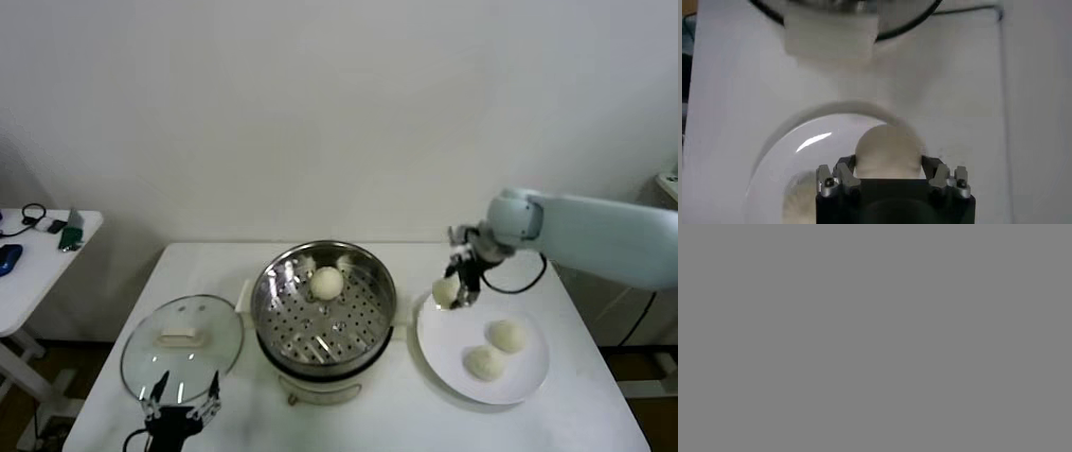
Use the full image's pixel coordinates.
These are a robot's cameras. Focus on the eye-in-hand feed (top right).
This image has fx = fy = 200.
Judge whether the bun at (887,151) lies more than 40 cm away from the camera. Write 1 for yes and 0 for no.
0

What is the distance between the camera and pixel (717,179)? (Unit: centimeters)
Looks like 34.1 cm.

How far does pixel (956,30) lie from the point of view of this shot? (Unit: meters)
Its depth is about 0.449 m.

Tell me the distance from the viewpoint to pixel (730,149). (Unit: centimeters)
The camera is 34.8 cm from pixel (730,149).

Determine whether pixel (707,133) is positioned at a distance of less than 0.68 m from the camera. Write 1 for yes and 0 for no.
1

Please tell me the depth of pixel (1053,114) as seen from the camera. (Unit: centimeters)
Looks like 32.7 cm.

